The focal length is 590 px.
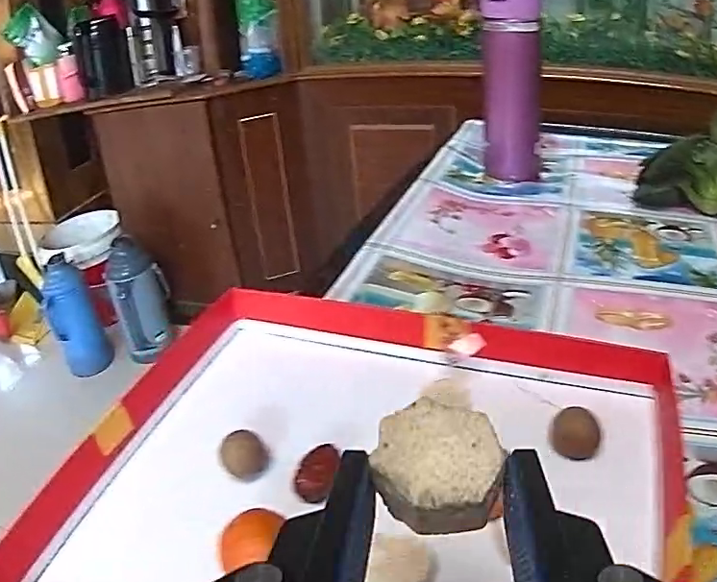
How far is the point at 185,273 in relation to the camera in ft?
5.732

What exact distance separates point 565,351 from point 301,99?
4.475 ft

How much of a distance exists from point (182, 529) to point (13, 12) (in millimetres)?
1995

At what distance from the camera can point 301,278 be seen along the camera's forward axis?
1774 millimetres

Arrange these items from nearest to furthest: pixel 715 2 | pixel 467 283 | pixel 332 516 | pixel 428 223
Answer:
pixel 332 516 → pixel 467 283 → pixel 428 223 → pixel 715 2

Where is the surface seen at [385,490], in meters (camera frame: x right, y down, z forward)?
(0.005, 0.040, 0.114)

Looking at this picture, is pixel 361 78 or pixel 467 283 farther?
pixel 361 78

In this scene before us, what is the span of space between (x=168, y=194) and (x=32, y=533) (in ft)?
4.924

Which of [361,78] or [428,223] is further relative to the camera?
[361,78]

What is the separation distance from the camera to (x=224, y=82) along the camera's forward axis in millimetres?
1478

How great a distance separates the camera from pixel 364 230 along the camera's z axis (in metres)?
0.537

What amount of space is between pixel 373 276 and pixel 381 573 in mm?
259

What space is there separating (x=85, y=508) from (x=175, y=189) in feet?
4.776

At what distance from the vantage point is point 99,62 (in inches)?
58.54

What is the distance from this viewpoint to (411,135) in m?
1.477

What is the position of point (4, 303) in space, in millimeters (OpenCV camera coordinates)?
(-1347, 31, 1950)

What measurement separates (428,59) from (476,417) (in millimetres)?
1432

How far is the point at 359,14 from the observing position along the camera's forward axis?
144.2 cm

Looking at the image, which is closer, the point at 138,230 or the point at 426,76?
the point at 426,76

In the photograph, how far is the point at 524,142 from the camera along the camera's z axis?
0.593 m

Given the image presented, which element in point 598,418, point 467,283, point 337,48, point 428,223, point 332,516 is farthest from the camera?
point 337,48

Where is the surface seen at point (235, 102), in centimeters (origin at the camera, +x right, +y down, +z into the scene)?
(-32.7, -49.1, 147.1)

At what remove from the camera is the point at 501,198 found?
57.1 centimetres
